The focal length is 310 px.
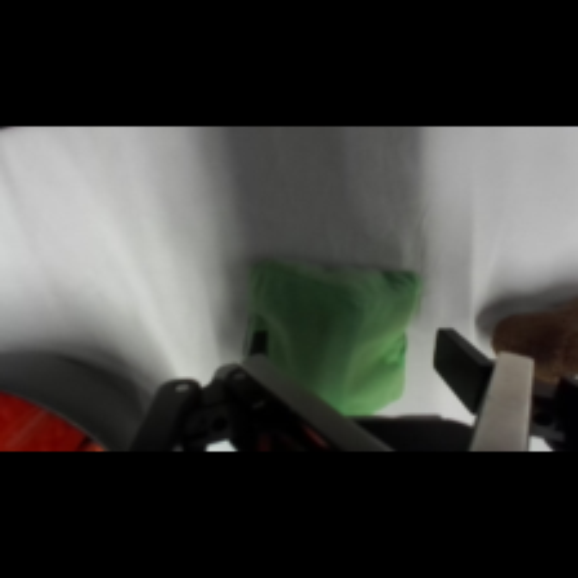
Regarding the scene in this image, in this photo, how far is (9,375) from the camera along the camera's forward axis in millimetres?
139

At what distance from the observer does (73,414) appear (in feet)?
0.444

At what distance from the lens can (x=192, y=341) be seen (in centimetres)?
18.9

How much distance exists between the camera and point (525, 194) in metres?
0.172

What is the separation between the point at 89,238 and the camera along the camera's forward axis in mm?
173

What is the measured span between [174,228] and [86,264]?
5.5 cm

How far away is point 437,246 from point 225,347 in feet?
0.450

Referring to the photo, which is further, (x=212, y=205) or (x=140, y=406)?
(x=140, y=406)

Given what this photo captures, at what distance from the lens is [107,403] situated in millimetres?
167

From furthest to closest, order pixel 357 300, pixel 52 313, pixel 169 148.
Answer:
pixel 52 313 > pixel 169 148 > pixel 357 300

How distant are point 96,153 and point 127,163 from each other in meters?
0.016

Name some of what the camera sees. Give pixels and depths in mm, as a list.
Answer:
- green triangle (334,334): 141 mm

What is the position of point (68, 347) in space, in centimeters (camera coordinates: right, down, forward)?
(-13.4, 3.3, 18.8)

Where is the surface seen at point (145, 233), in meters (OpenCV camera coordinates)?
(-0.080, -0.033, 0.173)

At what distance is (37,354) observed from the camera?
18.3 cm

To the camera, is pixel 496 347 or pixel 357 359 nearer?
pixel 357 359

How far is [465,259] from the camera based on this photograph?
0.589 feet

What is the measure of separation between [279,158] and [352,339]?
0.101 metres
